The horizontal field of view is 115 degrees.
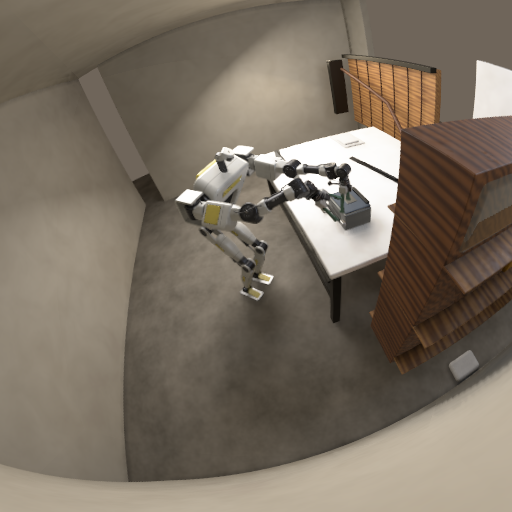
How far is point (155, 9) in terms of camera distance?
1295 mm

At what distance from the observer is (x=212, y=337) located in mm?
2254

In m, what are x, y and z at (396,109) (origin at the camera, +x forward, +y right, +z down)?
(2.452, 1.734, -1.808)

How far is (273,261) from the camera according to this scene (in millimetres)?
2699

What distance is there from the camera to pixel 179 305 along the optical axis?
2.608 m

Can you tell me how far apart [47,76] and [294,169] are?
2.629 m

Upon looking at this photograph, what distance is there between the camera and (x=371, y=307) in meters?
2.045

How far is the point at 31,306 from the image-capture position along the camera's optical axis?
1338mm

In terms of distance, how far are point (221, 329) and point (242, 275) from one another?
57.0cm

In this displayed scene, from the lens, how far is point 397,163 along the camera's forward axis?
215.8 cm

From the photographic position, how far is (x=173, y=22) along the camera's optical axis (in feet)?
6.610

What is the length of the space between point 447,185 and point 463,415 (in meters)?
0.479

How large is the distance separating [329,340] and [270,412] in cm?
75.0

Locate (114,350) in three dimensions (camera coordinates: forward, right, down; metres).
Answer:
(2.185, -1.431, 0.956)

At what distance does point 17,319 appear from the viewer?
1.164 m

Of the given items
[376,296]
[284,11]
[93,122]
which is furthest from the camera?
[93,122]

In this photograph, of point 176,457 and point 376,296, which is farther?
point 376,296

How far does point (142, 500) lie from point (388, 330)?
3.846 feet

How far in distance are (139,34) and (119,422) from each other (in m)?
4.073

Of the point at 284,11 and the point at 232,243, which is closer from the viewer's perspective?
the point at 232,243

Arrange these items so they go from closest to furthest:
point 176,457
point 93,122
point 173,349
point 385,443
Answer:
point 385,443 → point 176,457 → point 173,349 → point 93,122

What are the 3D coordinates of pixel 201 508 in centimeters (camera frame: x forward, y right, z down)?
(24.2, -8.2, 37.9)

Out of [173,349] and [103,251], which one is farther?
[103,251]
